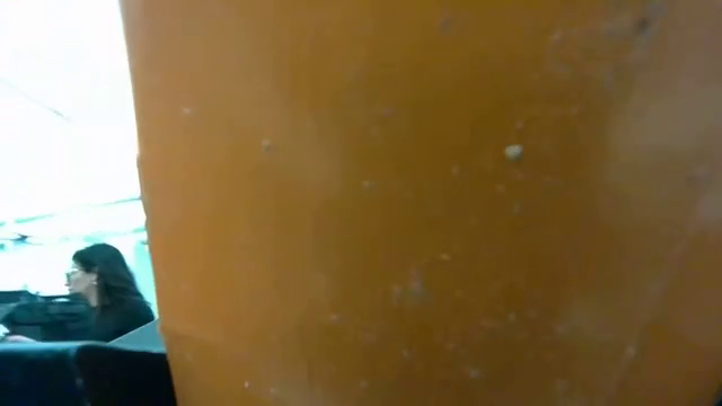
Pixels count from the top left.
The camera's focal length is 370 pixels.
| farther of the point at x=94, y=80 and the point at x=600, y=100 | the point at x=94, y=80 |
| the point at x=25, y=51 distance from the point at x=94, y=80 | 368 millimeters |
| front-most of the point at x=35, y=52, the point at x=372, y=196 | the point at x=372, y=196 |
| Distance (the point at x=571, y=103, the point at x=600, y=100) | 3 millimeters |
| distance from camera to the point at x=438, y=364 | 48 millimeters |
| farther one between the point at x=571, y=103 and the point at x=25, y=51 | the point at x=25, y=51 |
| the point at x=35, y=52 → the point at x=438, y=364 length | 3177 millimeters |
